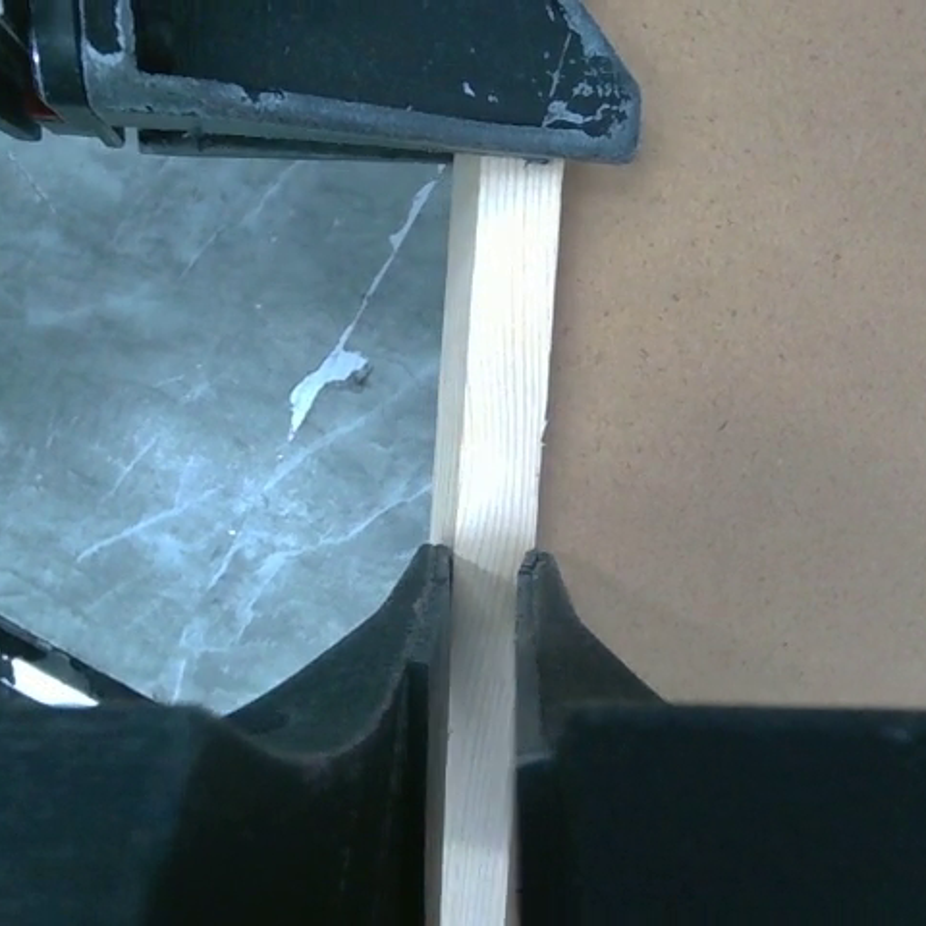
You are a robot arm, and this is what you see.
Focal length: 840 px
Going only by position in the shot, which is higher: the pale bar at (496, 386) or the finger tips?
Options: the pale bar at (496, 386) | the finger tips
the pale bar at (496, 386)
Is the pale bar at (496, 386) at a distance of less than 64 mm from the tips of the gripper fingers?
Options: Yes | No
Yes
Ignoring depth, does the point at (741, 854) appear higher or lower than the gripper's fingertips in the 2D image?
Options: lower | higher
lower
